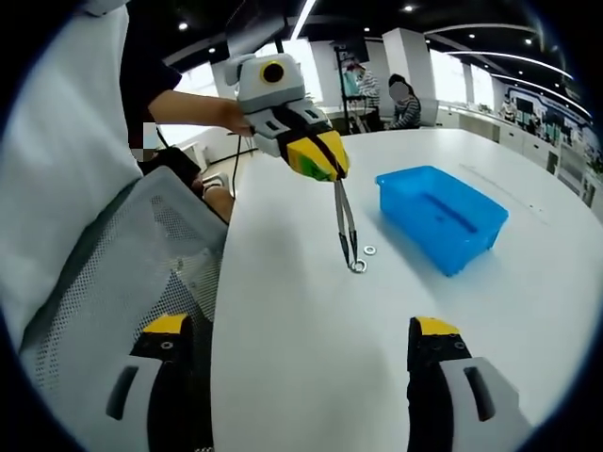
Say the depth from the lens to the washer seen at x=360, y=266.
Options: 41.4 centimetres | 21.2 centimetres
21.2 centimetres
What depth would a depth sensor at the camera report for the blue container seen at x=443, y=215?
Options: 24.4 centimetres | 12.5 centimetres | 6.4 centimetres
24.4 centimetres
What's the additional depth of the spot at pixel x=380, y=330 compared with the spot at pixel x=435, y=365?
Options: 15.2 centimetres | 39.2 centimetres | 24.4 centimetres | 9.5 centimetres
9.5 centimetres
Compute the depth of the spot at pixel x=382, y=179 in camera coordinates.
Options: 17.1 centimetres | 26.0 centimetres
26.0 centimetres
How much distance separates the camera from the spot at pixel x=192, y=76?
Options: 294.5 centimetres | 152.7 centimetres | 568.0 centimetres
294.5 centimetres
